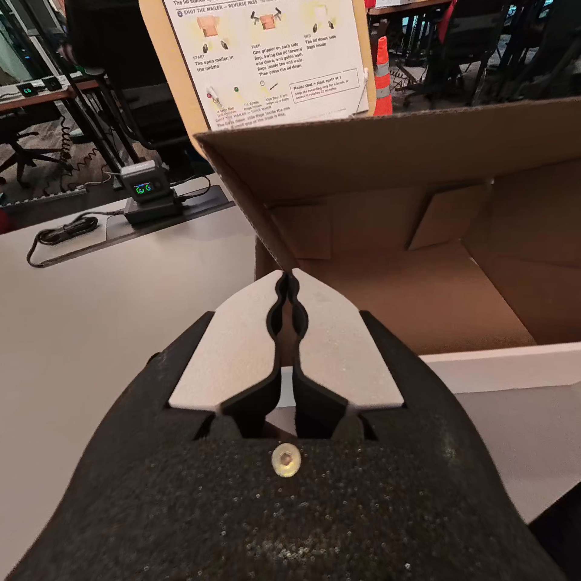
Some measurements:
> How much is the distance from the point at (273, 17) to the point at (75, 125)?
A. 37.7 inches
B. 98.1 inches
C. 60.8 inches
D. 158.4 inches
D
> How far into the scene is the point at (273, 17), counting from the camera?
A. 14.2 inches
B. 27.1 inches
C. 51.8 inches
A
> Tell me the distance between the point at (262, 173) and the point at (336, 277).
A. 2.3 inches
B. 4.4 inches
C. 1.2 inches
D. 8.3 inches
D
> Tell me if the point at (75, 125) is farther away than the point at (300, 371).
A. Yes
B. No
A
